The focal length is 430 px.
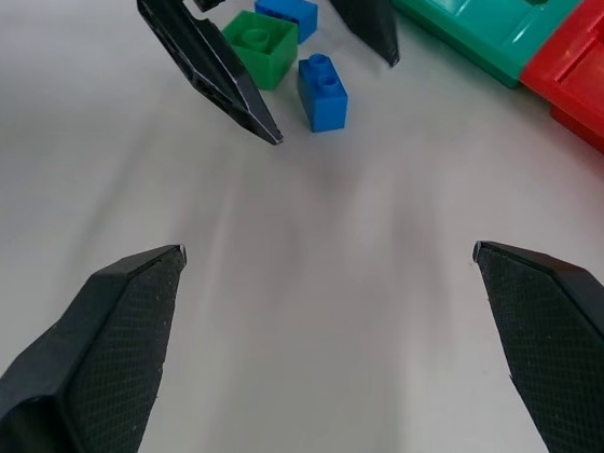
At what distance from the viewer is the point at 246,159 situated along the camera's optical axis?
18.8 cm

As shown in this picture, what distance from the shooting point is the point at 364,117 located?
0.205m

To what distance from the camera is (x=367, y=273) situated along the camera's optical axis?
0.162 metres

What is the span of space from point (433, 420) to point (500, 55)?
6.14 inches

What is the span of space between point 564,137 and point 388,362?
146 mm

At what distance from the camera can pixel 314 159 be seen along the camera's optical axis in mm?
190

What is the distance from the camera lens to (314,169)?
18.7 cm

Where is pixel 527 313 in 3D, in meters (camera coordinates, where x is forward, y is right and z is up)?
(0.079, 0.043, -0.016)

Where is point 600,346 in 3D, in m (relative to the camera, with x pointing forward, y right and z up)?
(0.061, 0.044, -0.018)

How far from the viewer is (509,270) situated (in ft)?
0.285

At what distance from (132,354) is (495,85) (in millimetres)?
217

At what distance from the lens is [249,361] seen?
143 mm

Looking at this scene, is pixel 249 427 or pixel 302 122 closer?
pixel 249 427

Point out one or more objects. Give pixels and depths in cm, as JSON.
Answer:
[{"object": "square green block", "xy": [261, 45], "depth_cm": 20.3}]

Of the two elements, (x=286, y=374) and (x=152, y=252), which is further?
(x=286, y=374)

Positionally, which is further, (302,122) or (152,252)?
(302,122)

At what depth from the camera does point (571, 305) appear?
67mm
